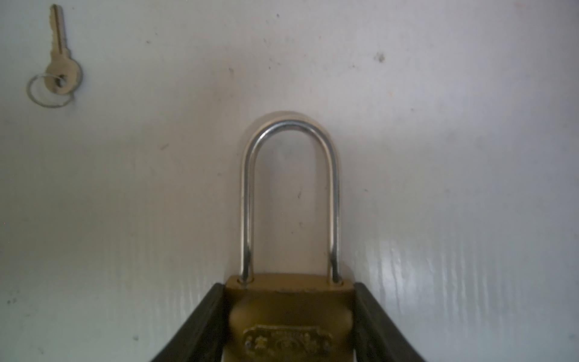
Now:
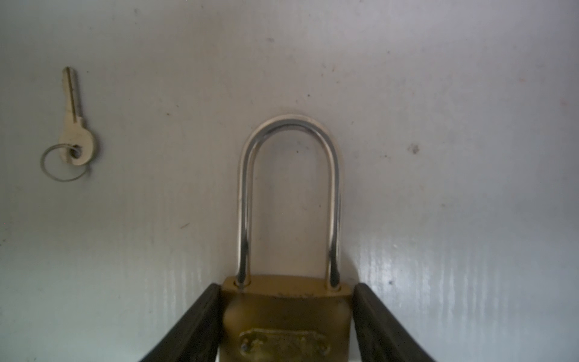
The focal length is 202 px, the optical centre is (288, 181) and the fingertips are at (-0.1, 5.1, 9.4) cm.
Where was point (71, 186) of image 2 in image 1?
[57, 114]
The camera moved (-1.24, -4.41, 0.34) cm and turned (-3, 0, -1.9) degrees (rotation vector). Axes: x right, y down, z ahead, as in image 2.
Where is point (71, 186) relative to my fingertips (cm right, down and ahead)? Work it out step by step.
Same point in image 1: (57, 114)
Lens distortion: small
Corrected for the turn = (57, 114) rotated by (3, 0, 1.9) degrees = (55, 94)
Shift in y = 94 - 186 = -92 px
Pixels from centre = 94 - 181 = -87 px
Depth = (focal length * move down - pixels from centre * move ahead) / shift = (202 * (-4.41) - (-87) * 0.34) / (-92) = (-890.82 - (-29.58)) / (-92) = -861.24 / (-92) = 9.4 cm
Right of the camera = (x - centre x) * depth / focal length = (71 - 288) * 9.4 / 202 = -10.1 cm
Down from the camera = (y - centre y) * depth / focal length = (186 - 181) * 9.4 / 202 = 0.2 cm
From the fingertips = (right, down, depth) - fingertips = (-10.1, 0.2, 9.4) - (-0.1, 5.1, 9.4) = (-10.0, -4.9, 0.0) cm
Between the fingers? no
